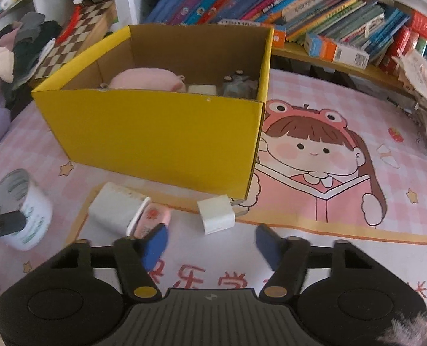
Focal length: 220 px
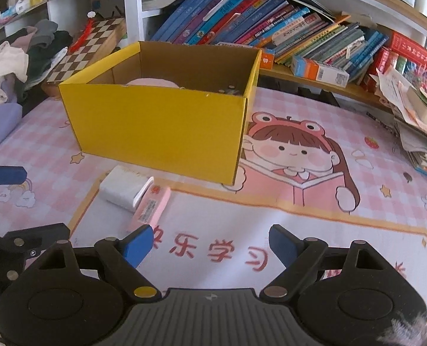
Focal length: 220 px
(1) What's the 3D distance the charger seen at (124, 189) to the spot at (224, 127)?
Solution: Approximately 12.5 cm.
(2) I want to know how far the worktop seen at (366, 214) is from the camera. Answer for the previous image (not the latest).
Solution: Approximately 20.9 cm.
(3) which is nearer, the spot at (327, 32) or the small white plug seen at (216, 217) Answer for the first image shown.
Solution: The small white plug seen at (216, 217).
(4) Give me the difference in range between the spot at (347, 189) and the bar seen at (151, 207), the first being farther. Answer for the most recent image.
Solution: Approximately 5.5 cm.
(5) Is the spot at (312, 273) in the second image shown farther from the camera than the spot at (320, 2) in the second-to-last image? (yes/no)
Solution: No.
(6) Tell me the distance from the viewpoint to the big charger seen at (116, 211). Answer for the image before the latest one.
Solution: Approximately 18.7 cm.
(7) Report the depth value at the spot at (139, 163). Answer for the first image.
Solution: Approximately 21.6 cm.
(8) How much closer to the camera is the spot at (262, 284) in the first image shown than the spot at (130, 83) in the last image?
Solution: 14.6 cm.
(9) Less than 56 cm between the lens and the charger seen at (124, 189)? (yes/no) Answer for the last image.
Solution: Yes.
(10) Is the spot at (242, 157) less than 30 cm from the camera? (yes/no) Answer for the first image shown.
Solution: Yes.
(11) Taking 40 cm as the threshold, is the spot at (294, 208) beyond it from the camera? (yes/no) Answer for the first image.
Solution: No.
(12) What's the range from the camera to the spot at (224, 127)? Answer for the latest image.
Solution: Approximately 21.2 cm.
